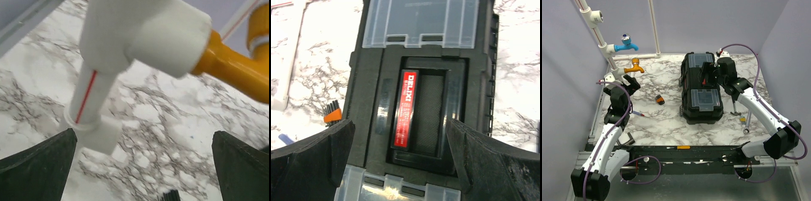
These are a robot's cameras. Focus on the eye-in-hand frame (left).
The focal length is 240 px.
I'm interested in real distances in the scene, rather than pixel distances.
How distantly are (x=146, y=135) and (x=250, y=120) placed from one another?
11.39 inches

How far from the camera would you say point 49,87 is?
0.413 m

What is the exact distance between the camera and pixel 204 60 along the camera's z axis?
0.122 m

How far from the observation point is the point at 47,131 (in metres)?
0.375

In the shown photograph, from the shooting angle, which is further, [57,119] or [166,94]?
[166,94]

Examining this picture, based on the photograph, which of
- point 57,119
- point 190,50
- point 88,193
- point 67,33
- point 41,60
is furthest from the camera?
point 67,33

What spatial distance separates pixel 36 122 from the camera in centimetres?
37.6

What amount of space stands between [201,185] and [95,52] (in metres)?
0.360

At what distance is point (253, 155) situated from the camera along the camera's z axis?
0.311 feet

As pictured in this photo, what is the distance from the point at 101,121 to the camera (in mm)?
225

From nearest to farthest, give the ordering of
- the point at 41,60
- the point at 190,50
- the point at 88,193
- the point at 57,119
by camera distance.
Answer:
the point at 190,50 → the point at 88,193 → the point at 57,119 → the point at 41,60

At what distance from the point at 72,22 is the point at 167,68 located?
43.0 centimetres

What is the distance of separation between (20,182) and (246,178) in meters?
0.089

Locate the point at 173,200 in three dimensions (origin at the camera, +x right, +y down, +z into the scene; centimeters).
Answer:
(6.5, 16.5, 37.5)

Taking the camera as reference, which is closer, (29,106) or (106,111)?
(29,106)

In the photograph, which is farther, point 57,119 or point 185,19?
point 57,119

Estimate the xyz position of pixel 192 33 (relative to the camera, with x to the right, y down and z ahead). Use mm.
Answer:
(29, -34, 118)

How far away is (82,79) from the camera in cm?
17.4

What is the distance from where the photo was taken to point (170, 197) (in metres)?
0.378

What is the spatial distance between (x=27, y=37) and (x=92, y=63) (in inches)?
13.78

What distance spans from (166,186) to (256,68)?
0.312m

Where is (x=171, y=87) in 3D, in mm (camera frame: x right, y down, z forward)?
(82, -28, 514)

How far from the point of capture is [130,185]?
375 mm
